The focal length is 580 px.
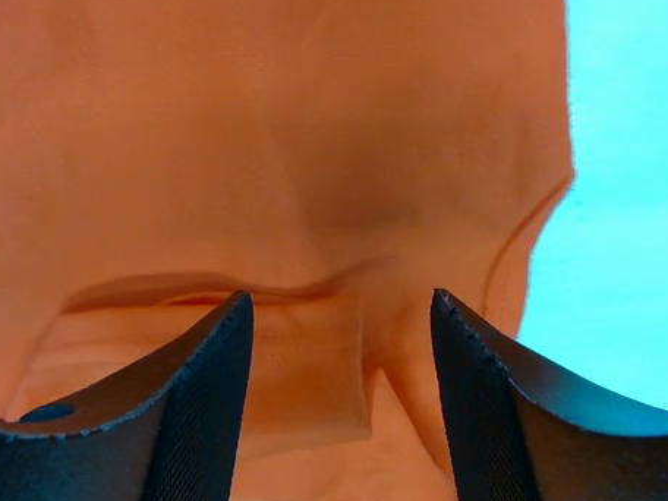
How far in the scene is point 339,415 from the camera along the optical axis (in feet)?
0.560

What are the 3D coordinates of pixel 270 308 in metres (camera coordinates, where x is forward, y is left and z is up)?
(0.189, 0.021, -0.019)

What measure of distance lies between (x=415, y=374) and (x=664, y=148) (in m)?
0.109

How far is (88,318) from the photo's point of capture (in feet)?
0.656

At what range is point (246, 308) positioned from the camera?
0.138m

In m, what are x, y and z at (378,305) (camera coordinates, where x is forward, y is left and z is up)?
(0.194, -0.015, -0.018)

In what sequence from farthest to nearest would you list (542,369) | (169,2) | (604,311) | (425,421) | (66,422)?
(425,421)
(604,311)
(169,2)
(542,369)
(66,422)

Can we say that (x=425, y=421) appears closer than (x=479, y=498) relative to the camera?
No

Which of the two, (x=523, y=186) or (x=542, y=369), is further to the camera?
(x=523, y=186)

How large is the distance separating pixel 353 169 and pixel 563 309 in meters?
0.087

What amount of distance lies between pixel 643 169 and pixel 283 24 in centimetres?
11.3

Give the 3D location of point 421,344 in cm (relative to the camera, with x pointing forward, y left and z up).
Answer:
(20.0, -3.0, -3.3)

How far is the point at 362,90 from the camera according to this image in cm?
16.0

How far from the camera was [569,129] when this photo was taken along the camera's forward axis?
0.163 m

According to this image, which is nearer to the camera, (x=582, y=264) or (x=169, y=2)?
(x=169, y=2)

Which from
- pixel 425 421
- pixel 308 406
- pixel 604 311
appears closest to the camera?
pixel 308 406

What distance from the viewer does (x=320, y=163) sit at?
0.172 m

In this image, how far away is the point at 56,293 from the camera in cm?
20.1

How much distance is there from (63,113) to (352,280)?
0.334ft

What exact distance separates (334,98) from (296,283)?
6.3 centimetres

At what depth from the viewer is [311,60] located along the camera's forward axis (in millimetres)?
158

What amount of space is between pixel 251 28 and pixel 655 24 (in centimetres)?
10.9

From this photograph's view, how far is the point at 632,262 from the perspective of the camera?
184 mm
